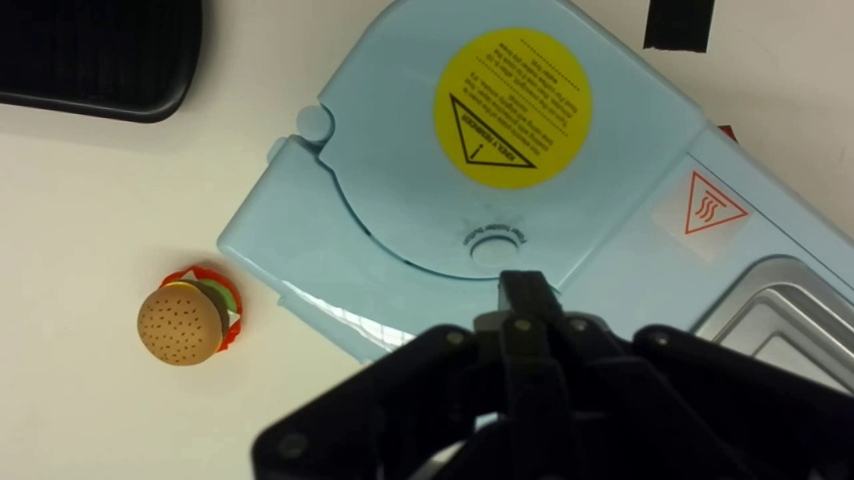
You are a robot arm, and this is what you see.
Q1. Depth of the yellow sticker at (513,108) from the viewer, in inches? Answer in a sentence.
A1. Looking through the camera, the yellow sticker at (513,108) is about 8.1 inches away.

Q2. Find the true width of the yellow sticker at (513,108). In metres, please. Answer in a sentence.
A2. A gripper closing on the yellow sticker at (513,108) needs an opening of about 0.066 metres.

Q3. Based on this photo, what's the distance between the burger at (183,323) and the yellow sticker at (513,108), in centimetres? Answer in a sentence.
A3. Taking depth into account, the burger at (183,323) and the yellow sticker at (513,108) are 32.0 centimetres apart.

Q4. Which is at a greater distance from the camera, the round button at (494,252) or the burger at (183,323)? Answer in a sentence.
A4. Looking at the round button at (494,252) and the burger at (183,323), the one further back is the burger.

